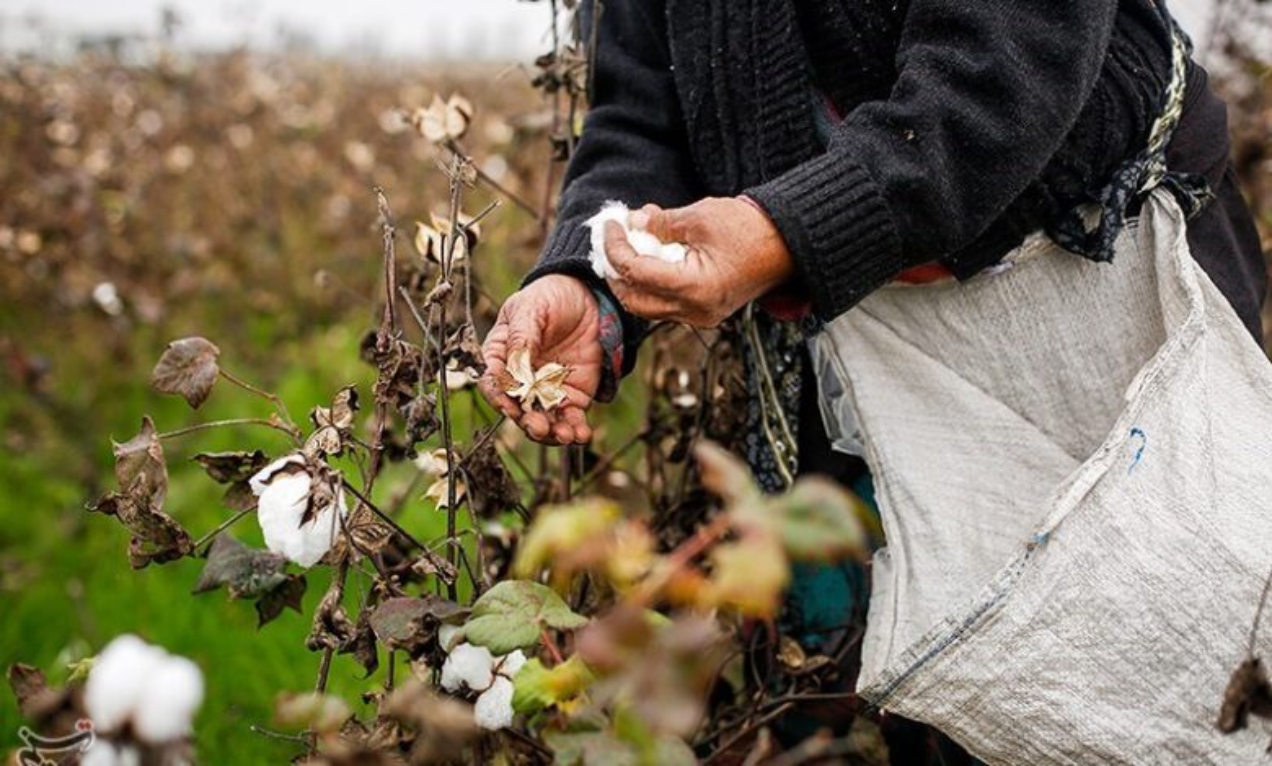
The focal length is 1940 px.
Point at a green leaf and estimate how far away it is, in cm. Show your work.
Pixel: (517, 616)
Edges: (463, 626), (586, 618)
Apparent size = sqrt((586 - 463)^2 + (626 - 618)^2) = 123 px
Real size: about 8.0 cm
Distance from the camera = focal length * real size / apparent size = 1940 * 8.0 / 123 = 126.2 cm
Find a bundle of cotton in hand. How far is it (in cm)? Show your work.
Pixel: (633, 240)
Edges: (587, 225), (684, 255)
Apparent size = sqrt((684 - 587)^2 + (255 - 225)^2) = 102 px
Real size: about 6.8 cm
Distance from the camera = focal length * real size / apparent size = 1940 * 6.8 / 102 = 129.3 cm
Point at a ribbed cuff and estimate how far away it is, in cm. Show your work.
Pixel: (834, 230)
Edges: (801, 163), (865, 295)
Apparent size = sqrt((865 - 801)^2 + (295 - 163)^2) = 147 px
Real size: about 10.1 cm
Distance from the camera = focal length * real size / apparent size = 1940 * 10.1 / 147 = 133.3 cm
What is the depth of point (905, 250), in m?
1.368
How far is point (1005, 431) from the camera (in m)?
1.519
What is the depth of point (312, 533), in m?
1.302
